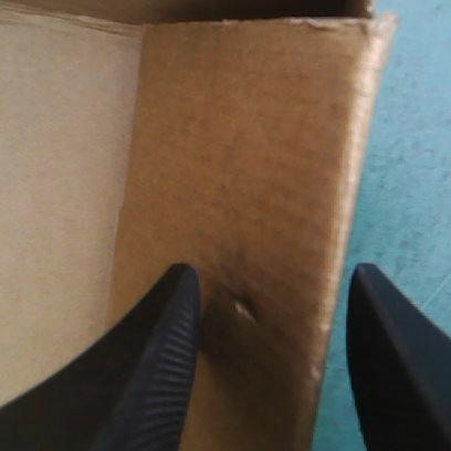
Measured at the fingertips, my distance to the small dent @ <241, 308> is 0.8 centimeters.
